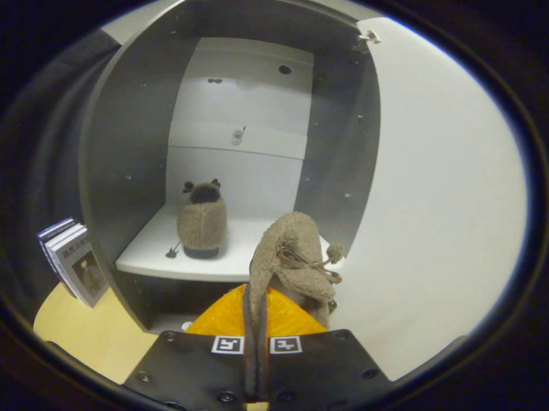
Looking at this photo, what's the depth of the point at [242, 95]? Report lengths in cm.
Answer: 39.4 centimeters
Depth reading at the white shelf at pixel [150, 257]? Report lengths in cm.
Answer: 19.5 centimeters
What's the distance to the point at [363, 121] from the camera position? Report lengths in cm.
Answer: 25.7 centimeters
